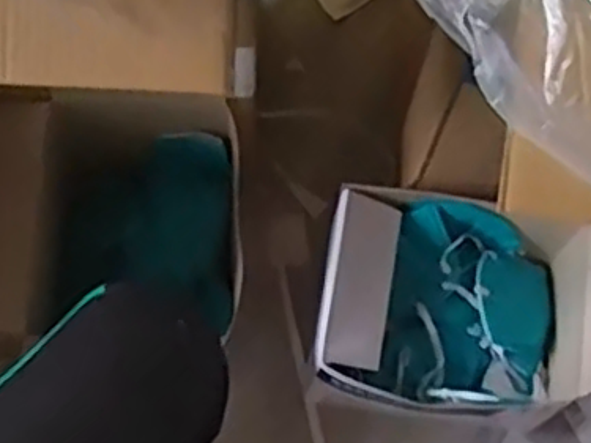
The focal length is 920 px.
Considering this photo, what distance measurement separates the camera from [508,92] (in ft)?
2.017

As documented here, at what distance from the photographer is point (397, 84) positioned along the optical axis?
1.232m

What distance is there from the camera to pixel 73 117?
3.350ft

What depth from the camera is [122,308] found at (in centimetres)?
62.2

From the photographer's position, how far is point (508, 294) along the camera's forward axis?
102.7 cm

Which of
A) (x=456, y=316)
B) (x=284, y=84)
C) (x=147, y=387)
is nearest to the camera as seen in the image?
(x=147, y=387)

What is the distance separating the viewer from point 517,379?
1018 mm

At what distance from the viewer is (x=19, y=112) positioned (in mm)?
1012

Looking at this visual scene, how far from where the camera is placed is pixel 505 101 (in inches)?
24.46

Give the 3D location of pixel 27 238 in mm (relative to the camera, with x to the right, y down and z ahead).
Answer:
(-304, 20, 1047)

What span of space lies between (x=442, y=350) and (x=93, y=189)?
42.7 centimetres

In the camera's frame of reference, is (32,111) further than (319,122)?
No

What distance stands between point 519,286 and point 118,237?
0.457 m

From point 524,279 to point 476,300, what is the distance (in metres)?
0.071

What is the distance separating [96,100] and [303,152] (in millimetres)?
331

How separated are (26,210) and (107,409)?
0.506 meters

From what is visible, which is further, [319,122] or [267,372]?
[319,122]

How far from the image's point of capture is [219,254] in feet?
3.416

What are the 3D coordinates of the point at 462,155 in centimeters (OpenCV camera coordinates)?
(17.3, -6.9, 95.5)

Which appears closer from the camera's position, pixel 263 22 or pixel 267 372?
pixel 267 372

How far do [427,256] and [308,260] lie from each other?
0.178 metres

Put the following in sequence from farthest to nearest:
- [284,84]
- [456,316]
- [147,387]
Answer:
[284,84]
[456,316]
[147,387]

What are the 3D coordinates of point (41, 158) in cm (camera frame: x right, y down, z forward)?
(-28.3, -7.0, 103.1)
